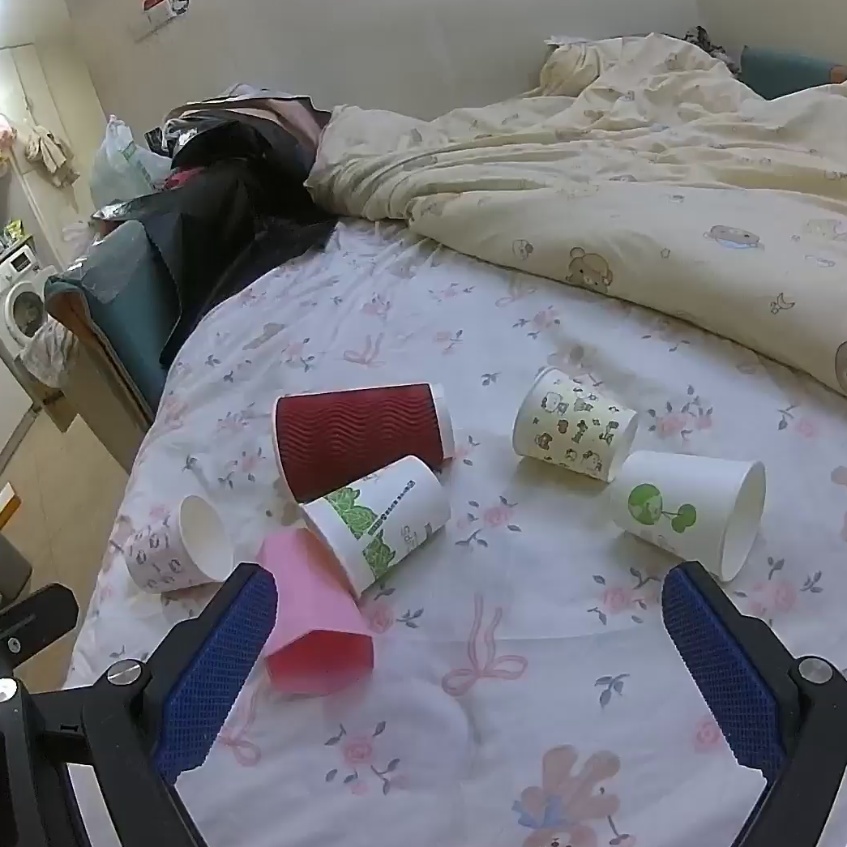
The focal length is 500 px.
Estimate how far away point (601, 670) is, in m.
0.25
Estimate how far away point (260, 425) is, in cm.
47.2
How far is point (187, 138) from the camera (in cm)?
93.1
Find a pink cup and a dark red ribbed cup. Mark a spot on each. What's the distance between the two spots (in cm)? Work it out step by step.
Pink cup: pixel (319, 645), depth ≈ 24.9 cm
Dark red ribbed cup: pixel (333, 436), depth ≈ 35.1 cm
Difference across the image ≈ 11.5 cm
Depth difference = 35.1 - 24.9 = 10.2 cm
Straight-line distance = √(difference across the image² + depth difference²) = √(11.5² + 10.2²) = 15.4 cm
